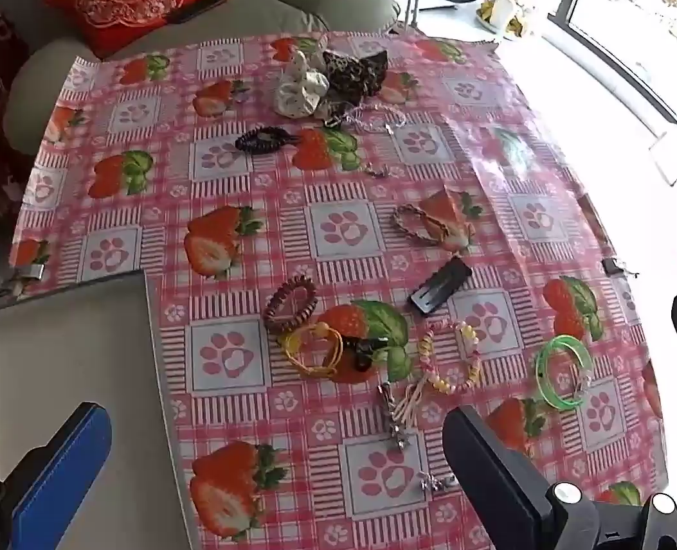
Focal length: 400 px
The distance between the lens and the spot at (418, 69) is 578 mm.
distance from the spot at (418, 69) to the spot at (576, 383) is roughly 507 mm
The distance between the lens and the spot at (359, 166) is 462 mm.
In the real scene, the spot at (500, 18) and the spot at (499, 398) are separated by 2240 mm, point to point.
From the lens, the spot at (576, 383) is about 361 mm away.
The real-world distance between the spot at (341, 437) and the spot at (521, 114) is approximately 547 mm.
